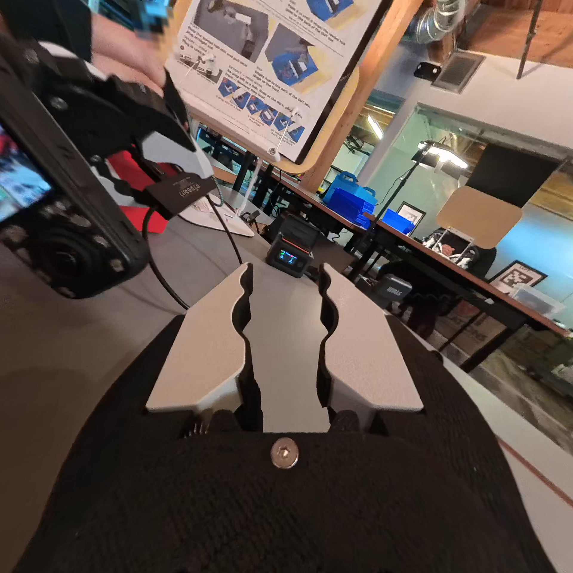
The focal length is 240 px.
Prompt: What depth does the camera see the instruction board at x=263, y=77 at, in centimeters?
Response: 43.3 centimeters, roughly.

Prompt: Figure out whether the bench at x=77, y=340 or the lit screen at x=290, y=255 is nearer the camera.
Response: The bench is the nearer one.

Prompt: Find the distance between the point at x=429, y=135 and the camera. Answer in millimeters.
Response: The camera is 3416 millimeters from the point at x=429, y=135.

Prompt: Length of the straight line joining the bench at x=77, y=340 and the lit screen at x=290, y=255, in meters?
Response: ~0.319 meters

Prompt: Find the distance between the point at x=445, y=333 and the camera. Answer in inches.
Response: I'd say 133.1 inches.

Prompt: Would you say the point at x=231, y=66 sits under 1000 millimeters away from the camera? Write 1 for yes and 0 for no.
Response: 1

